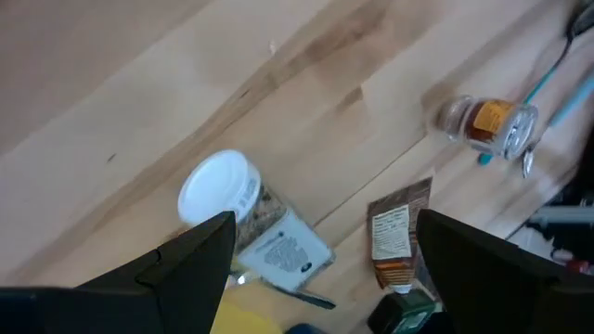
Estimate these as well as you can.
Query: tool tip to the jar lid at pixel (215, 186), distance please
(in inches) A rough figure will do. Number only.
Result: 3
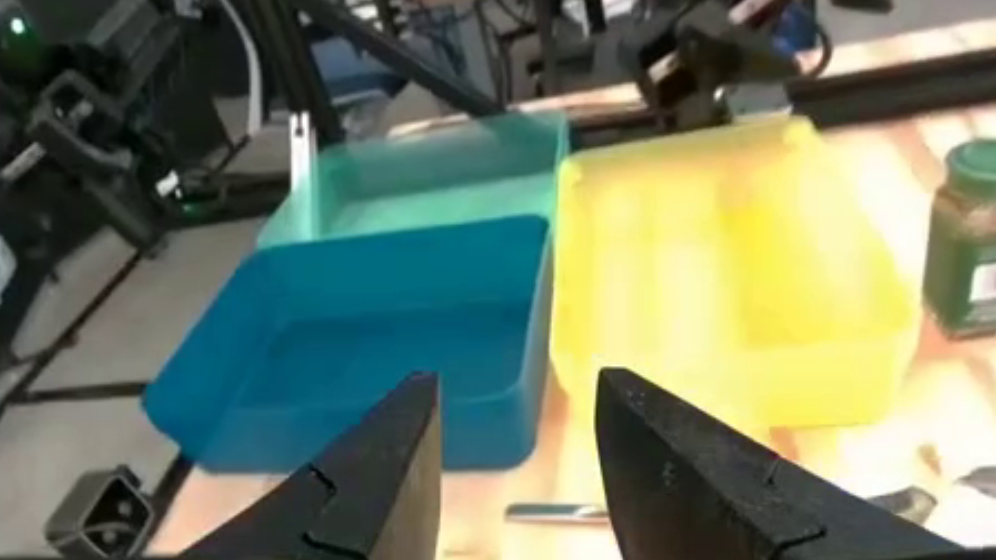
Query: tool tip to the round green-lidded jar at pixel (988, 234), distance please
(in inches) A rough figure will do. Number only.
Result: 15
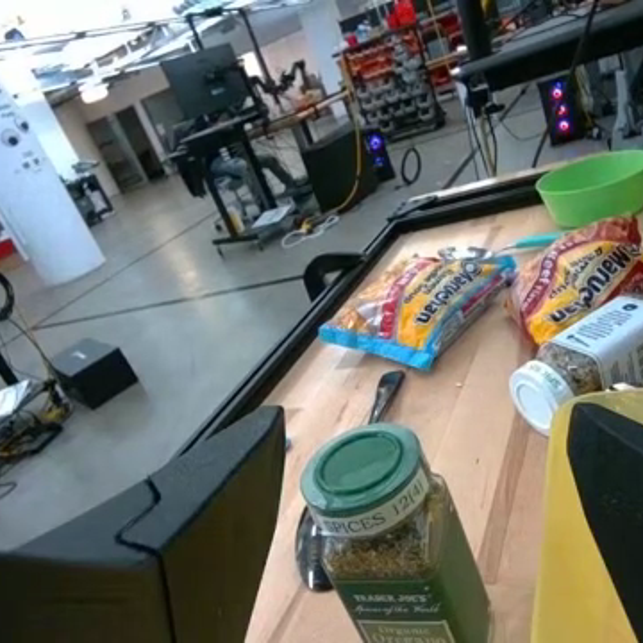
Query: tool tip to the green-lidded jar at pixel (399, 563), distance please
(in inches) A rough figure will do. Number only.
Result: 4
